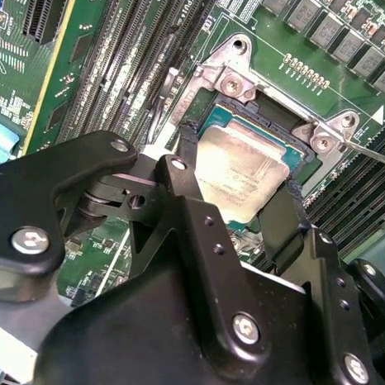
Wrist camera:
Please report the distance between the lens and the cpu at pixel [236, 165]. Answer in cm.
From the lens, the cpu at pixel [236, 165] is about 14.2 cm away.
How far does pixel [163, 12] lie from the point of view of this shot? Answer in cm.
In this image, the depth of pixel [163, 12] is roughly 11.8 cm.
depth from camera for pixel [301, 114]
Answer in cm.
Measured from the camera, pixel [301, 114] is 13.0 cm away.
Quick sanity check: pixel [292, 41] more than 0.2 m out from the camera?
no
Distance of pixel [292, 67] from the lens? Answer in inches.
From the viewpoint of this photo, pixel [292, 67] is 5.0 in away.
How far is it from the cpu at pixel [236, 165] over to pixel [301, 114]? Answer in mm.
distance from the cpu at pixel [236, 165] to pixel [301, 114] is roughly 34 mm
